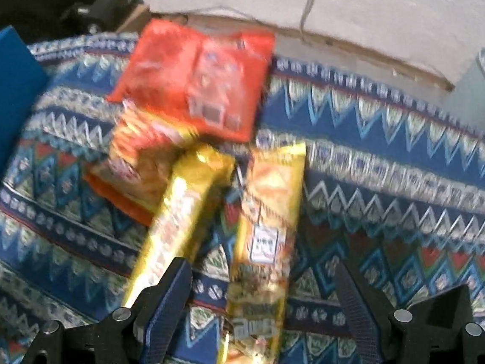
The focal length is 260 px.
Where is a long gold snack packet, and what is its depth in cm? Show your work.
Pixel: (270, 203)
Edge pixels: (230, 282), (287, 291)
Apparent size = √((287 - 230)² + (291 - 282)²) = 58 px
Physical size ≈ 3.7 cm
Depth = focal length · physical size / apparent size = 260 · 3.7 / 58 = 16.6 cm
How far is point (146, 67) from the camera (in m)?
0.201
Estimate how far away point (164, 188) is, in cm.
18.7
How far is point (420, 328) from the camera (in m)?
0.063
